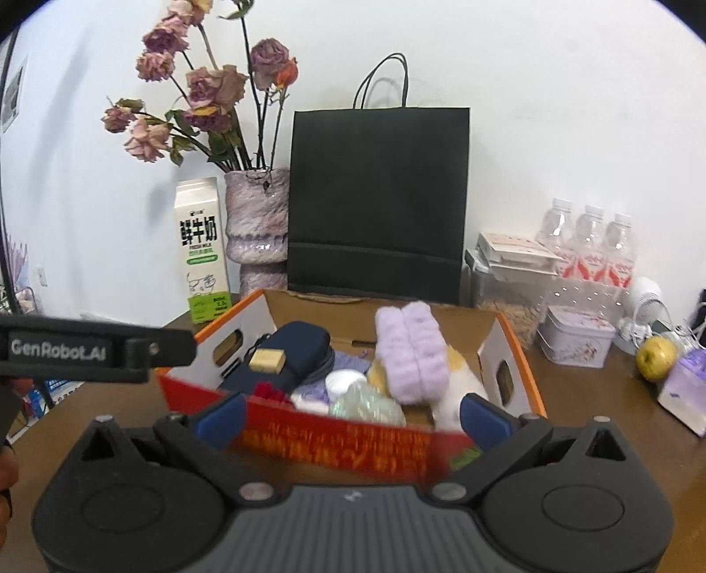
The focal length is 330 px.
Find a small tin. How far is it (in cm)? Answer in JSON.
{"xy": [574, 337], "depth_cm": 38.2}
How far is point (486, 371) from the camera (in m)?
0.37
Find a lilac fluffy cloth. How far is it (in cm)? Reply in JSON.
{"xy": [410, 351], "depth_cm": 27.4}
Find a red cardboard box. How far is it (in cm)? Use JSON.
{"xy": [420, 454], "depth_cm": 21.8}
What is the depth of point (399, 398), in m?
0.27
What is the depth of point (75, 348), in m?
0.09
